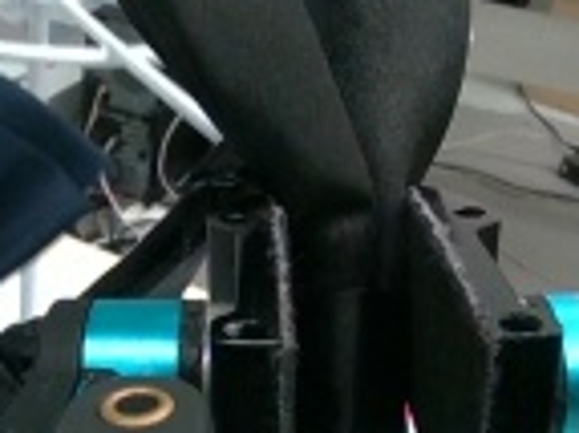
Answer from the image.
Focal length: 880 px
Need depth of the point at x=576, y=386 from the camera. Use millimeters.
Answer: 80 millimeters
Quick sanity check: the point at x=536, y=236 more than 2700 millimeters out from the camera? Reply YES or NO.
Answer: NO
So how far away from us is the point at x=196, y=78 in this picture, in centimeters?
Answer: 10.4 centimeters
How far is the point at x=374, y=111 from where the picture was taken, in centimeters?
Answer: 10.7 centimeters
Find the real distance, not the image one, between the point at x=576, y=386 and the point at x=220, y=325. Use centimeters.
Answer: 3.3 centimeters
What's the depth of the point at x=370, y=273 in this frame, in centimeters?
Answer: 10.1 centimeters
